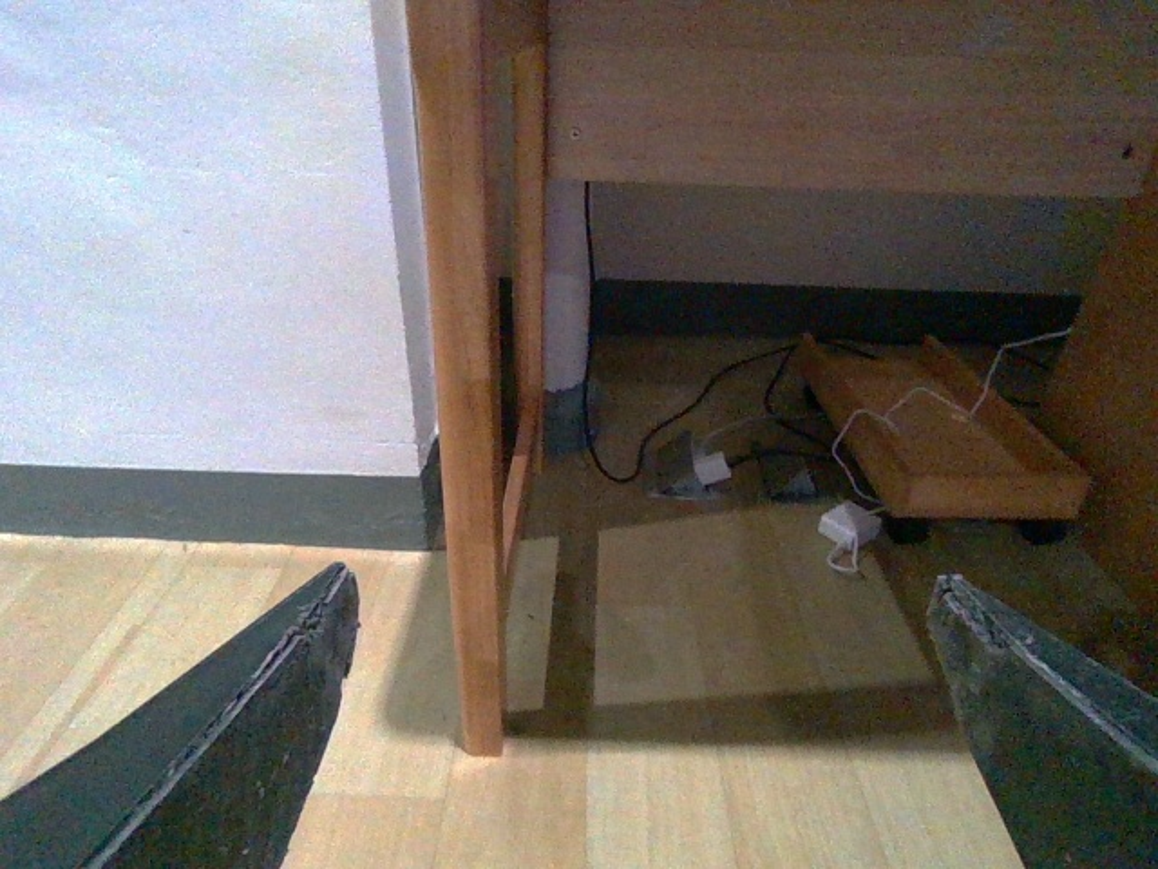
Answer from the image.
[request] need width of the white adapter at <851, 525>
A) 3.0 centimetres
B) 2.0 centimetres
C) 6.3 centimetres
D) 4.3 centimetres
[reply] C) 6.3 centimetres
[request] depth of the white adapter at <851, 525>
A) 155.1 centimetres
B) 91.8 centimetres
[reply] B) 91.8 centimetres
